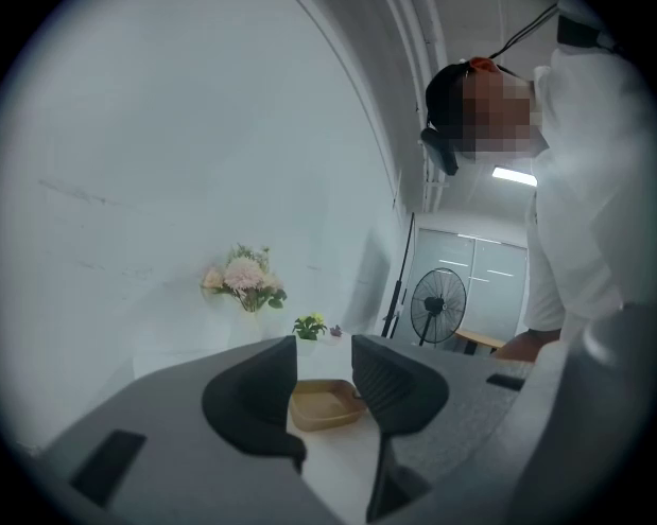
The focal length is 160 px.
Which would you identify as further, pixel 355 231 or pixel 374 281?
pixel 374 281

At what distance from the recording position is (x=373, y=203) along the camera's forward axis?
1.235 metres

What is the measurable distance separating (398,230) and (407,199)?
3.789 feet

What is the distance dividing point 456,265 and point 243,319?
3514mm

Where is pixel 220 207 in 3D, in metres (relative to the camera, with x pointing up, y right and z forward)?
(0.134, -0.263, 0.331)

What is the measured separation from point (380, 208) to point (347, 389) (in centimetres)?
143.8

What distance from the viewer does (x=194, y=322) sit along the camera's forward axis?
31.9 cm

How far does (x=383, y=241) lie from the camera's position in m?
1.752

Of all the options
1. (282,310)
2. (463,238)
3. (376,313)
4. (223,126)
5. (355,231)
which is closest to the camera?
(223,126)

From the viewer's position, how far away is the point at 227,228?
0.360m

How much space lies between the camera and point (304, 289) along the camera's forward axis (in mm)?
687

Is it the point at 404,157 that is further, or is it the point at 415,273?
the point at 415,273

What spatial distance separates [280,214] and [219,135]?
289 mm

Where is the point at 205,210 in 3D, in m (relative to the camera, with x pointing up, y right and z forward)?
(0.120, -0.284, 0.303)

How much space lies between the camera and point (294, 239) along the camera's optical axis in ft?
1.895

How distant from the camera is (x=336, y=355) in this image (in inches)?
23.87

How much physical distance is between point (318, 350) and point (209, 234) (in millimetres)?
573

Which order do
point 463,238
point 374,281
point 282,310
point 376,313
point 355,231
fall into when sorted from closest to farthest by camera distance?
point 282,310 < point 355,231 < point 374,281 < point 376,313 < point 463,238

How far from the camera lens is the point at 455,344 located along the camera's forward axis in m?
2.239

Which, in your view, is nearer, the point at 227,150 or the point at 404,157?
the point at 227,150

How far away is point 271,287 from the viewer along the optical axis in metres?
0.322

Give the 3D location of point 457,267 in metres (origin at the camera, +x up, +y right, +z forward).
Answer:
(-0.113, 2.505, 2.611)

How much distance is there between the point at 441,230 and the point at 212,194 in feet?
12.177
